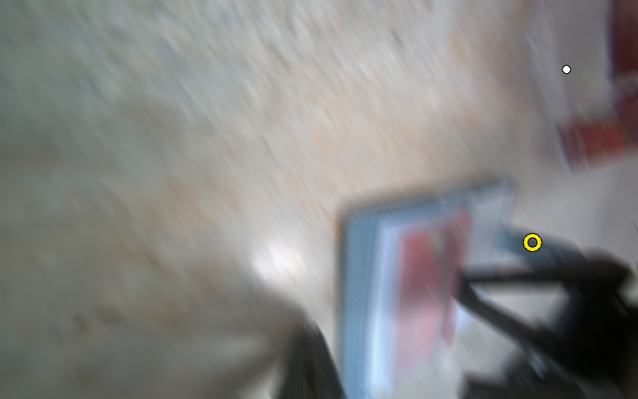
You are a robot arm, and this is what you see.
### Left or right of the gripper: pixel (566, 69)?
Right

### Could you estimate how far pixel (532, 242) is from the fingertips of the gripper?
0.18 meters

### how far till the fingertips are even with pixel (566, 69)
0.13 meters

